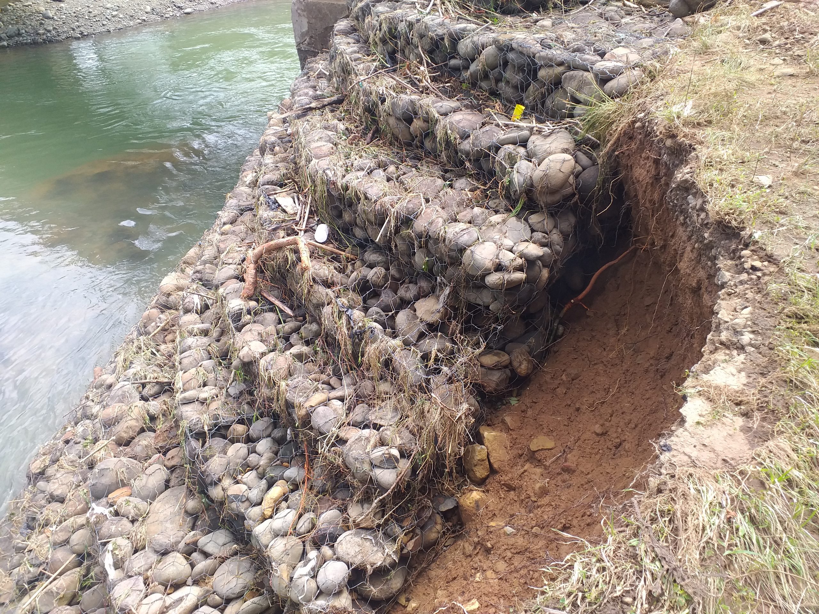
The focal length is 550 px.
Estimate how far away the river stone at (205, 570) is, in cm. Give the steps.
Edges: (191, 577), (219, 561)
Physical size: about 19.2 cm
Size in pixels = sqrt((219 - 191)^2 + (577 - 561)^2) = 32 px
Depth = focal length * physical size / size in pixels = 550 * 19.2 / 32 = 330.0 cm
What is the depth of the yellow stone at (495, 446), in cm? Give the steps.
Edges: (485, 425), (501, 471)
Physical size: about 27.8 cm
Size in pixels = sqrt((501 - 485)^2 + (471 - 425)^2) = 49 px
Depth = focal length * physical size / size in pixels = 550 * 27.8 / 49 = 312.0 cm
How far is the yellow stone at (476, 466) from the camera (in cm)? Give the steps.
Edges: (473, 444), (479, 483)
Physical size: about 22.6 cm
Size in pixels = sqrt((479 - 473)^2 + (483 - 444)^2) = 39 px
Depth = focal length * physical size / size in pixels = 550 * 22.6 / 39 = 318.7 cm
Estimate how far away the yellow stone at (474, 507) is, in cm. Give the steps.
Edges: (470, 489), (470, 526)
Physical size: about 20.0 cm
Size in pixels = 526 - 489 = 37 px
Depth = focal length * physical size / size in pixels = 550 * 20.0 / 37 = 297.3 cm
